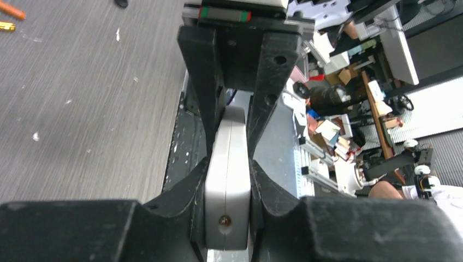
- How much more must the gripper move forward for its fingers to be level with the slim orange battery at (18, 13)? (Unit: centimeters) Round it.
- about 25 centimeters
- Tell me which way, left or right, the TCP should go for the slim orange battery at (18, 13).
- left
